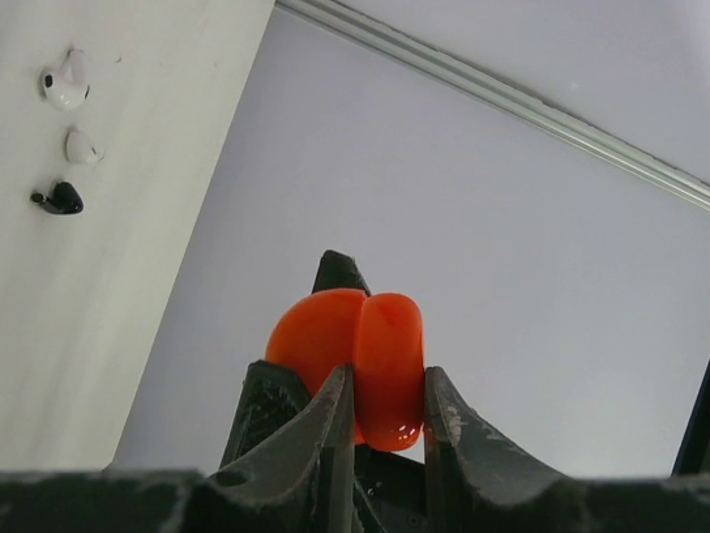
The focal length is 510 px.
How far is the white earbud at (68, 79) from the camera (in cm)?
21.1
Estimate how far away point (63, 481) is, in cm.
3.5
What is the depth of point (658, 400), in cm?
90.4
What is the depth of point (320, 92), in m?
0.749
